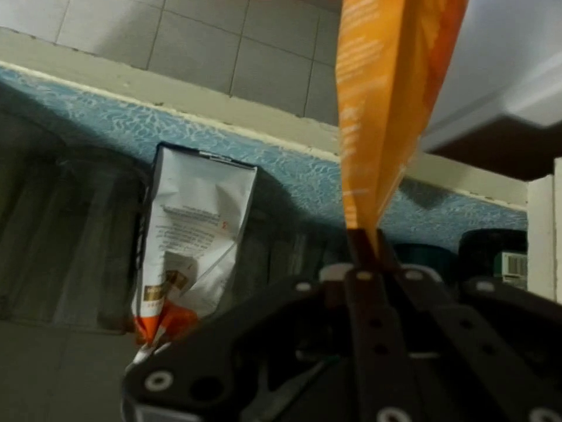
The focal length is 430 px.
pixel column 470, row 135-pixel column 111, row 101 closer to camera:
pixel column 111, row 101
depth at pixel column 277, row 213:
436 millimeters
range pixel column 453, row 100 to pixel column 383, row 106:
344 millimeters
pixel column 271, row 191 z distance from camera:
369 millimeters
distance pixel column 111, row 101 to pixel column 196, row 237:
98 millimeters
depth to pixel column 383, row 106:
150 millimeters
